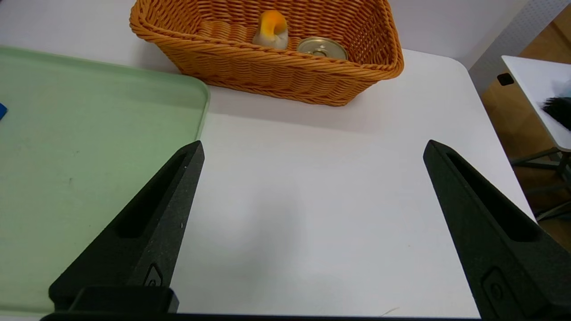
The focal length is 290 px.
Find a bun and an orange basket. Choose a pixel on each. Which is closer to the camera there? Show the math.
Bun: at (272, 28), depth: about 37.7 cm
Orange basket: at (276, 71), depth: about 32.5 cm
Depths: 32.5 < 37.7
Answer: orange basket
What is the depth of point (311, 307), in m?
0.244
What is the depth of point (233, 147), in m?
0.328
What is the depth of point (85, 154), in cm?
29.0
